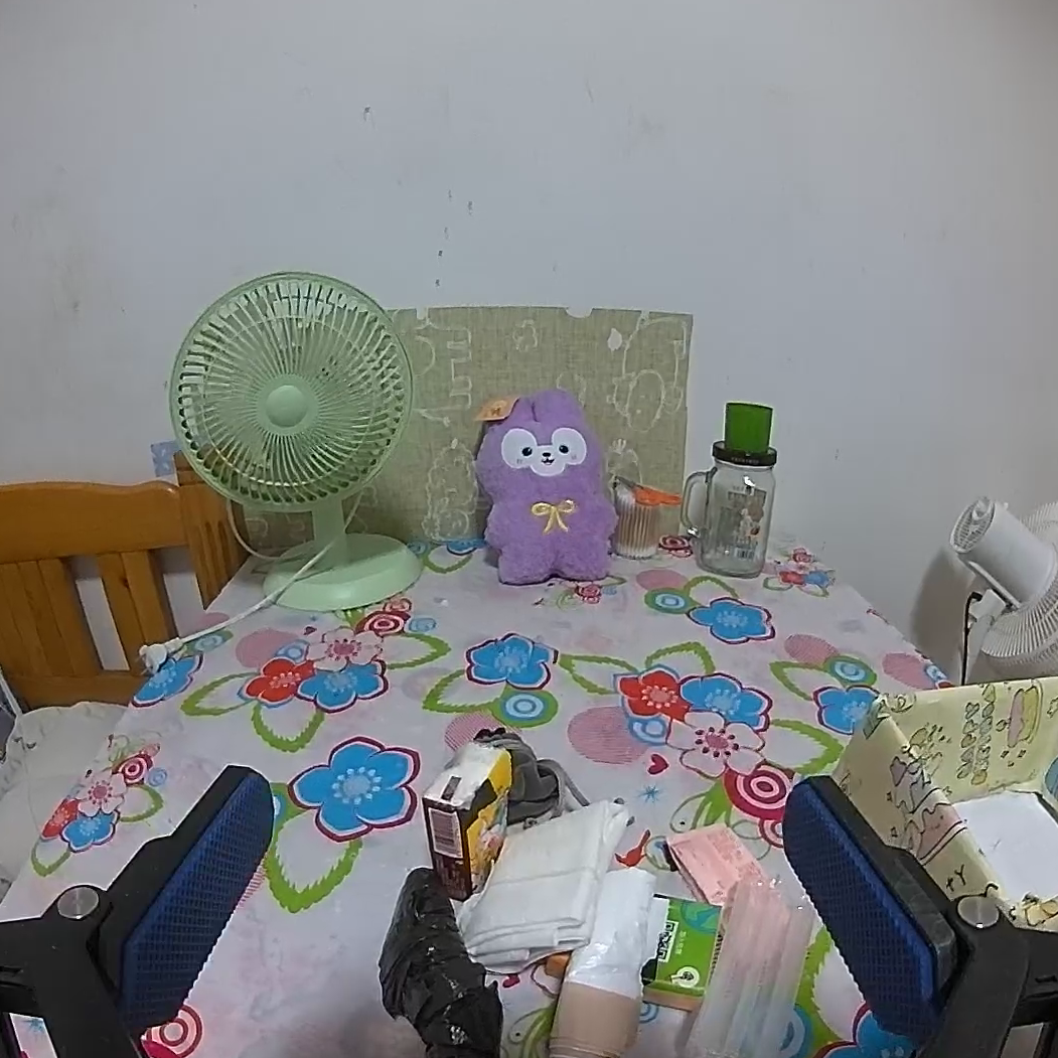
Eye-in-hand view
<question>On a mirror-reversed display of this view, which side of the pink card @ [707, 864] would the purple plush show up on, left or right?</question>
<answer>Right</answer>
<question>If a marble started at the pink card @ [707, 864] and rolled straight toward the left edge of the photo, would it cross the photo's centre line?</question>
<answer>Yes</answer>
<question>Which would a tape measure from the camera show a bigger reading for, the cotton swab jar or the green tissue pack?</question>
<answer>The cotton swab jar</answer>
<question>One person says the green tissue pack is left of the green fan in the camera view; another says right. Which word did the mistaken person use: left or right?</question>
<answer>Left</answer>
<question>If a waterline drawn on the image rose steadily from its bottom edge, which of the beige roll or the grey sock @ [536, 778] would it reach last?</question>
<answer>The grey sock</answer>
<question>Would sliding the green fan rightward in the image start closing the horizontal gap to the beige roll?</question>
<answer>Yes</answer>
